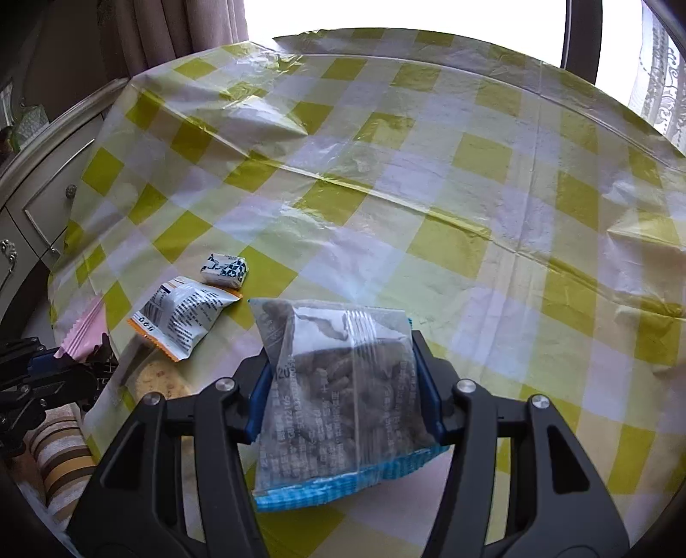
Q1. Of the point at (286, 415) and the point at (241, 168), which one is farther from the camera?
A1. the point at (241, 168)

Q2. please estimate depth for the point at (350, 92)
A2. 298 millimeters

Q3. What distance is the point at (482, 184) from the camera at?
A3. 211 millimeters

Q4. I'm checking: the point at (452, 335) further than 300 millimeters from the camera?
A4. no

